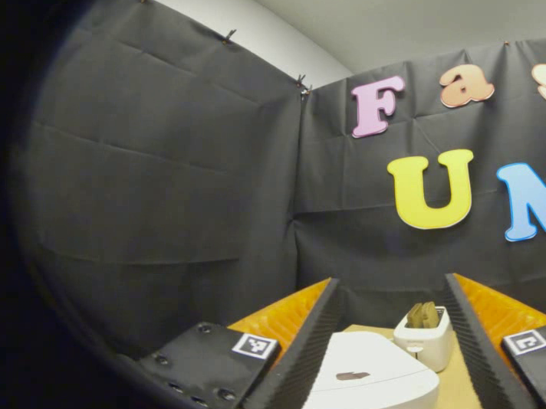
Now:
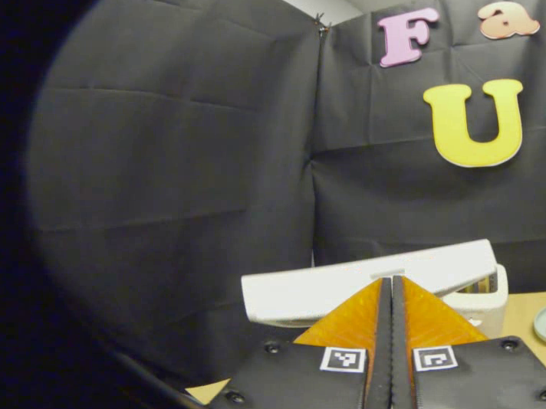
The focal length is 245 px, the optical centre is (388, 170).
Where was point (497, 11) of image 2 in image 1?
[457, 77]
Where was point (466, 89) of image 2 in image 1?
[424, 161]
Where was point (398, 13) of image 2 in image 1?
[369, 81]
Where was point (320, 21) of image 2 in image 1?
[302, 83]
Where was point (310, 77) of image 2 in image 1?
[293, 143]
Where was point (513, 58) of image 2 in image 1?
[468, 125]
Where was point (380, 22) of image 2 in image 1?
[354, 91]
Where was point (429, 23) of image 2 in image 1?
[396, 92]
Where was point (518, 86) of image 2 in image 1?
[469, 155]
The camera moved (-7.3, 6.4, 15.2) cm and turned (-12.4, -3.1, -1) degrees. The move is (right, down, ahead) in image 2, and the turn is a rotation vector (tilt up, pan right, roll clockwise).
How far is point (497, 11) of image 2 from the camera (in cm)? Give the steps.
Match in image 1: (457, 77)
Lens distortion: too large to triangulate
Depth by eye ≈ 73.3 cm
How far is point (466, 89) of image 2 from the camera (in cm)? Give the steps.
Match in image 1: (424, 161)
Lens distortion: too large to triangulate
Depth by eye ≈ 77.5 cm
